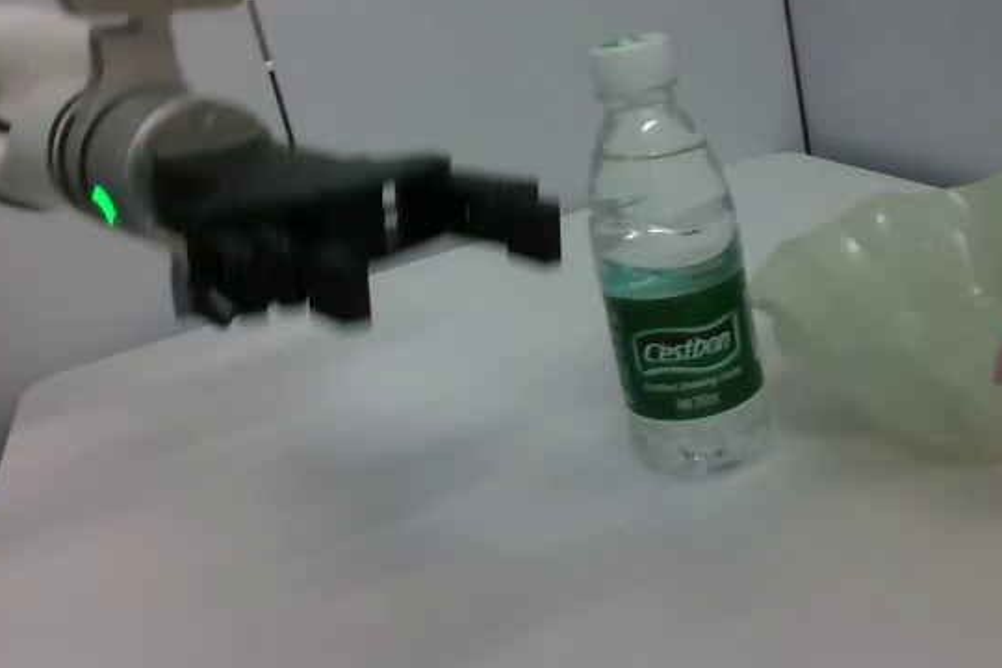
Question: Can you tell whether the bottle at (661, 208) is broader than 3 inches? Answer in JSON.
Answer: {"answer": false}

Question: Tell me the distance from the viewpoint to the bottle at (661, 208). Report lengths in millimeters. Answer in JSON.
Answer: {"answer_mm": 430}

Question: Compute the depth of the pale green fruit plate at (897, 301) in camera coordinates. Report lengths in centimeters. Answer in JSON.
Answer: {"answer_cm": 54.5}

